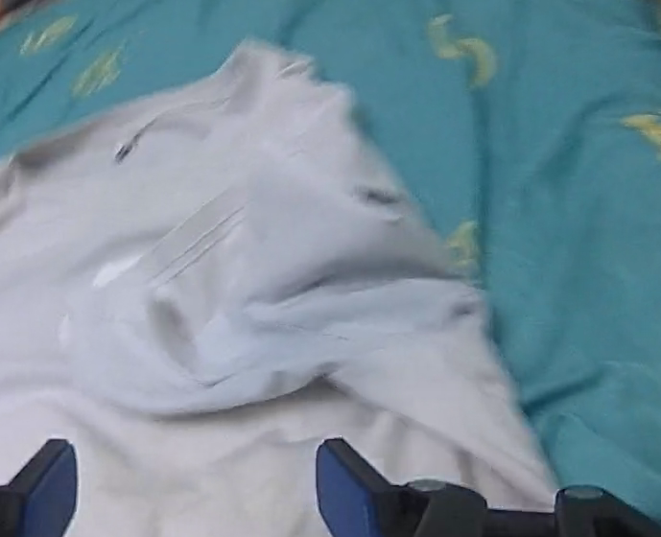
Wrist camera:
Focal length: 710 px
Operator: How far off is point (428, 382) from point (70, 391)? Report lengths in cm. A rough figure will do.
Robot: 18 centimetres.
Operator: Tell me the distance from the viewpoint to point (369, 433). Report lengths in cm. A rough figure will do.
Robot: 30 centimetres.
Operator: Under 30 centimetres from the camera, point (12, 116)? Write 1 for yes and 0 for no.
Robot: 0
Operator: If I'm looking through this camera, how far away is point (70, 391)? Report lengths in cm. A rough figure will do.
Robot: 35 centimetres.
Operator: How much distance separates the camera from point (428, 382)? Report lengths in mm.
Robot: 298 millimetres.
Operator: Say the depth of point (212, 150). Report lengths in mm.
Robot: 454 millimetres.
